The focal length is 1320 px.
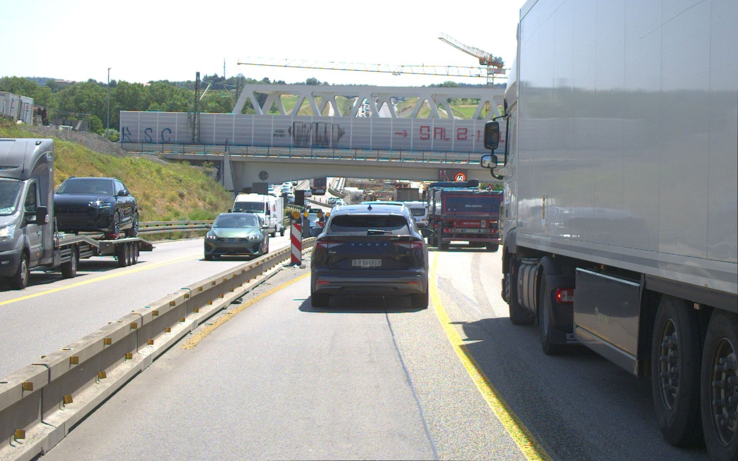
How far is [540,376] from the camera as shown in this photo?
1224 cm

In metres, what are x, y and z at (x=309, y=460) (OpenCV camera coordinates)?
(-0.34, 1.42, 8.00)

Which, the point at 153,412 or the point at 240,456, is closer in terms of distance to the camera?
the point at 240,456

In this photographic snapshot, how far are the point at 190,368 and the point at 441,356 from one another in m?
2.72

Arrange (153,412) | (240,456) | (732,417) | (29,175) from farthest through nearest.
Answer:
(29,175)
(153,412)
(240,456)
(732,417)

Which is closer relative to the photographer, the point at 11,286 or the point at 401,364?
the point at 401,364

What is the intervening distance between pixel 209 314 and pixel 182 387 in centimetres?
579

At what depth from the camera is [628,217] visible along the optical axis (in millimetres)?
9728

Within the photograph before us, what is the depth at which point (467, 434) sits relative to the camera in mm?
8977

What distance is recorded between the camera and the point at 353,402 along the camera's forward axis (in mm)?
10524

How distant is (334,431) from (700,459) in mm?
2561

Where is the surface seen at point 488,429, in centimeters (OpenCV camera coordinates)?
(85, 142, 921)

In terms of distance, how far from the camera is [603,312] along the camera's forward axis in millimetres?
10826

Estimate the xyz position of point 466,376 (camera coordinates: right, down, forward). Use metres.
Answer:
(0.93, 1.38, 12.18)

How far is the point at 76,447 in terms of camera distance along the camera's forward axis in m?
8.49

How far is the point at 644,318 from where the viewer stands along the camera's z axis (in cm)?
904

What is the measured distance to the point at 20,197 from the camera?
25892 mm

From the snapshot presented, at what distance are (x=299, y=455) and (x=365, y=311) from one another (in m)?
11.7

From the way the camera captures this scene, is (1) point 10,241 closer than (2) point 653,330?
No

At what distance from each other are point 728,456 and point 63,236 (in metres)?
20.6

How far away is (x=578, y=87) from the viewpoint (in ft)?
40.1

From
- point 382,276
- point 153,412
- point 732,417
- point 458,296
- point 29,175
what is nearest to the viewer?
point 732,417

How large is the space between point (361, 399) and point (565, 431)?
1964 mm
